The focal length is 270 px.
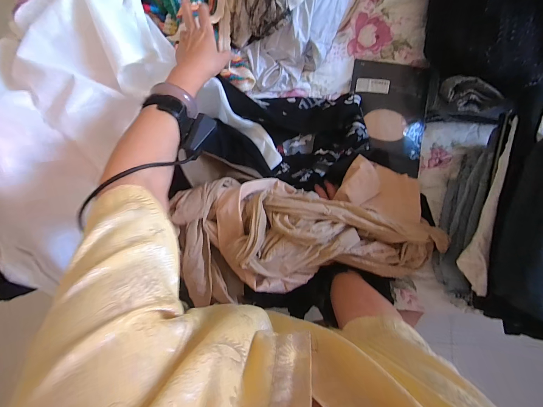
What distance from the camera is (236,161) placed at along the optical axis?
0.536 meters

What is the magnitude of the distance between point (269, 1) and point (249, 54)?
110mm

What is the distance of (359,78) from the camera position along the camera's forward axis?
59.8 cm

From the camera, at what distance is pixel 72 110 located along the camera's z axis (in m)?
0.416

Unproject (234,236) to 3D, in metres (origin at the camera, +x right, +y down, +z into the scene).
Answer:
(-0.063, 0.057, 0.453)

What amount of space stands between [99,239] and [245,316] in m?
0.174

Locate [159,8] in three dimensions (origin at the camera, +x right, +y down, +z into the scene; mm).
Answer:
(-236, -411, 564)

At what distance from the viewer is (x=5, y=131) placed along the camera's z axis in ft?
1.250

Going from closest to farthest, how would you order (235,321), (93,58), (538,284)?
1. (235,321)
2. (538,284)
3. (93,58)

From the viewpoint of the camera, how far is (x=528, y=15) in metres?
0.497

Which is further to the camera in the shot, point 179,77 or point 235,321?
point 179,77

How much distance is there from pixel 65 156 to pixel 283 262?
1.254 ft

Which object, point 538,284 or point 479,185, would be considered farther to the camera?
point 479,185

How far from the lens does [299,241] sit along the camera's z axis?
446 millimetres

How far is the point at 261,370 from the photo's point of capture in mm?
247

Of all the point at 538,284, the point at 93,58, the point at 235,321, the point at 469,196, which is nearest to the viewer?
the point at 235,321

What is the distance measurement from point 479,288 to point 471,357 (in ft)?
3.969

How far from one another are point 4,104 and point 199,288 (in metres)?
0.402

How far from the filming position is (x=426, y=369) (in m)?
0.279

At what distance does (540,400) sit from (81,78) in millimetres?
1888

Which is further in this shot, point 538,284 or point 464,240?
point 464,240

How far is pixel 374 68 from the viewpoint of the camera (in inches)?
23.26

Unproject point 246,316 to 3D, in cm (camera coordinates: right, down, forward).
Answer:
(-2.9, 13.2, 31.4)
